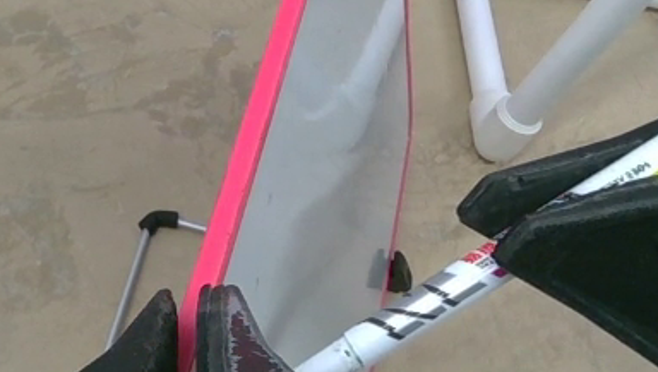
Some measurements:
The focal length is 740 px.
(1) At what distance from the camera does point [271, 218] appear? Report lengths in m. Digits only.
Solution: 0.182
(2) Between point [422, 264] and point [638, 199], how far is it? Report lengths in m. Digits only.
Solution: 0.334
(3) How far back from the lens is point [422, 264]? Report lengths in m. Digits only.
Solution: 0.497
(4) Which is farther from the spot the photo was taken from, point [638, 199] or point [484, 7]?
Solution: point [484, 7]
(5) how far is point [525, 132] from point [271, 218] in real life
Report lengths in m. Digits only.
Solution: 0.367
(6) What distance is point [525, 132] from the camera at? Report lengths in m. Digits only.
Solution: 0.516
